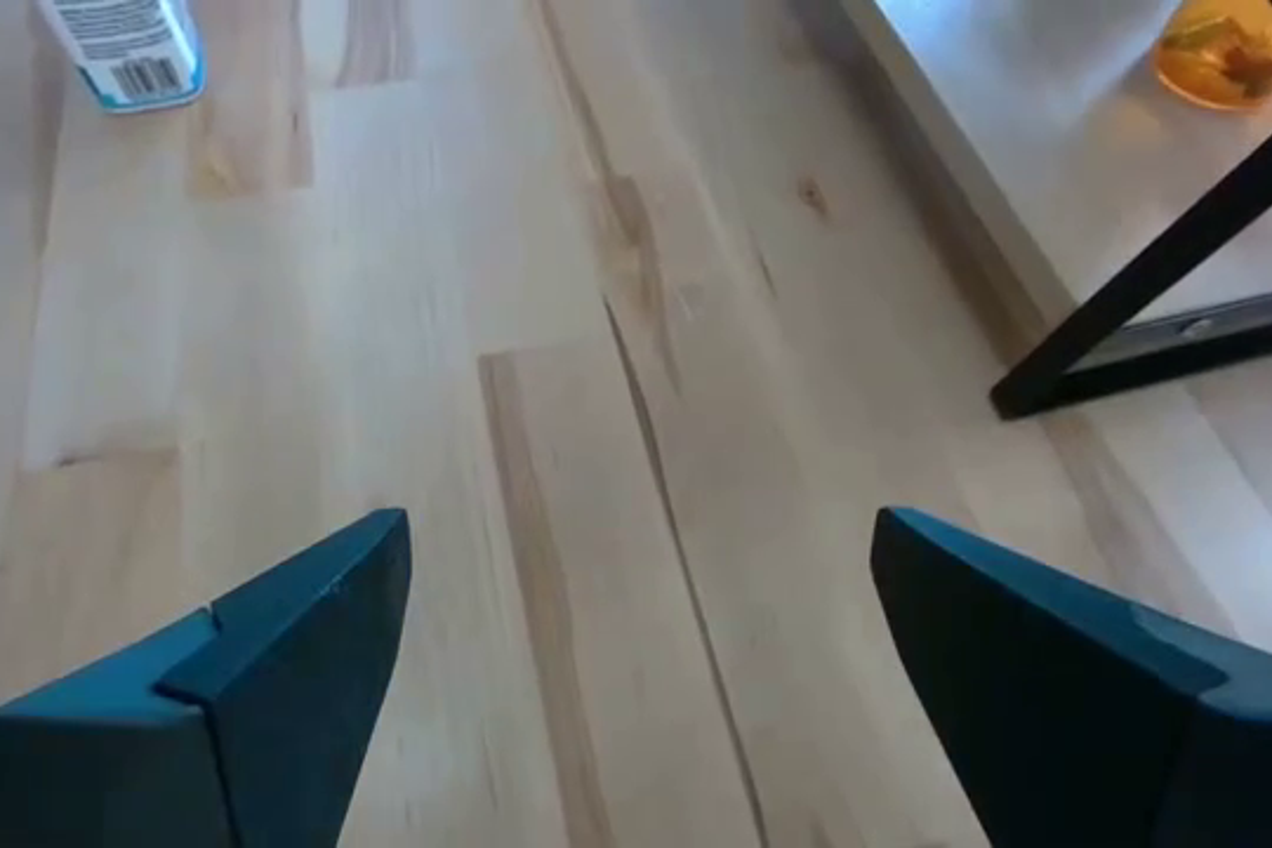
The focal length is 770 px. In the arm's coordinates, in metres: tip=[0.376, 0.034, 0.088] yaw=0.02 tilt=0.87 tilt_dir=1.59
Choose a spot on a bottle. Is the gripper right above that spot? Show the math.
Bottle: at (130, 38)
Going straight down, the gripper lands at: (636, 683)
Error right in the image ≈ -0.165 m
Error up in the image ≈ 0.199 m
Image right, in the arm's axes = (cos(yaw), sin(yaw)) = (cos(0.02), sin(0.02)) = (1.000, 0.020)
Image up, in the arm's axes = (-sin(yaw), cos(yaw)) = (-0.020, 1.000)
Move = error right × image right + error up × image up = -0.165 × (1.000, 0.020) + 0.199 × (-0.020, 1.000) = (-0.169, 0.196) m
New position = tip + move = (0.376, 0.034) + (-0.169, 0.196) = (0.207, 0.230) m
Length of the move = √((-0.169)² + 0.196²) = 0.259 m
Lined up (within 0.02 m)? 0.259 ≥ 0.02, so no
